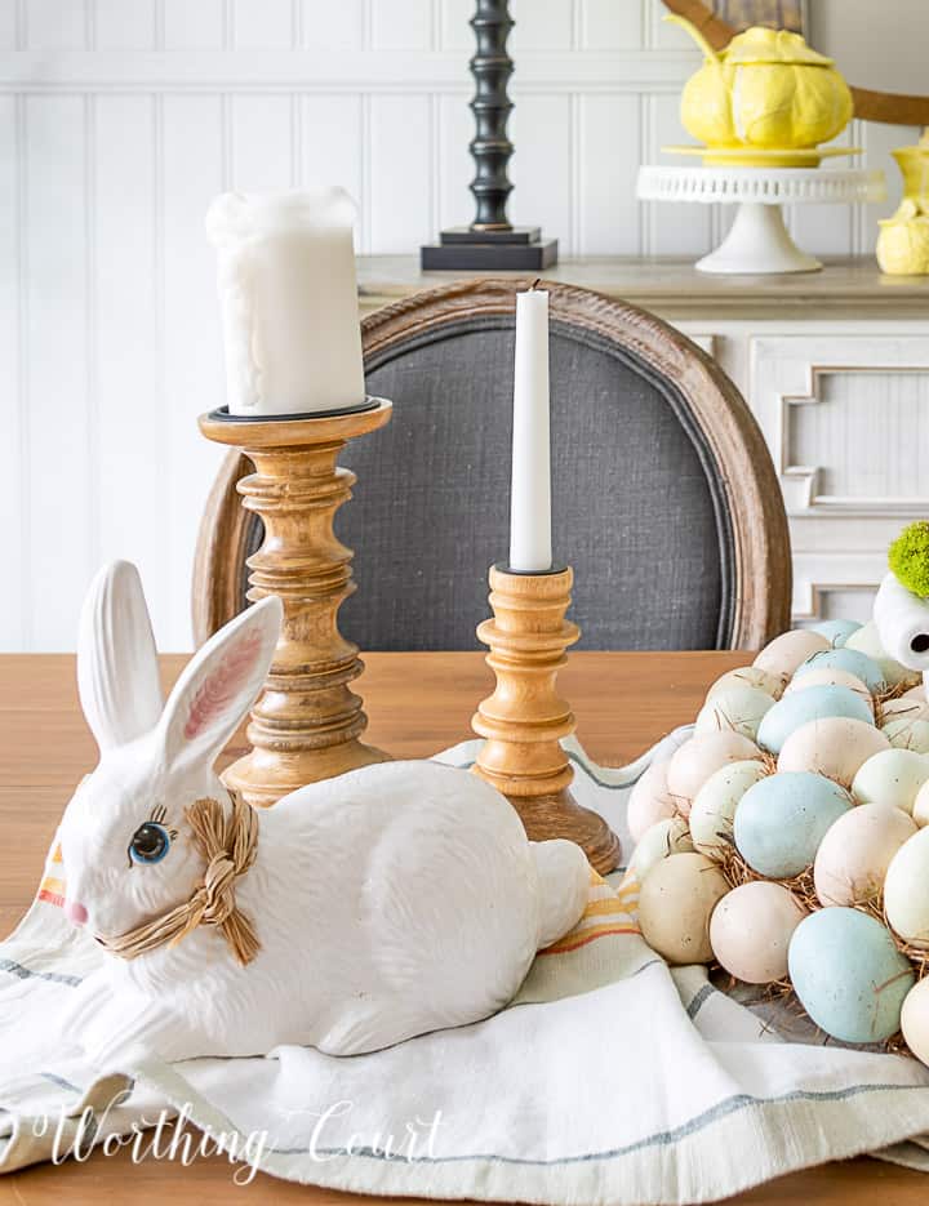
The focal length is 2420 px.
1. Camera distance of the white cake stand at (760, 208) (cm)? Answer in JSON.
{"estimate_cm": 315}
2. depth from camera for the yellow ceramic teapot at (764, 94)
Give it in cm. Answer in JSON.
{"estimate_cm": 304}
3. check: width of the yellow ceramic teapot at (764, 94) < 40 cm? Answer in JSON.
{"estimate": true}
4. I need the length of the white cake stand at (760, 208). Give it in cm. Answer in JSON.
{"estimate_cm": 31}
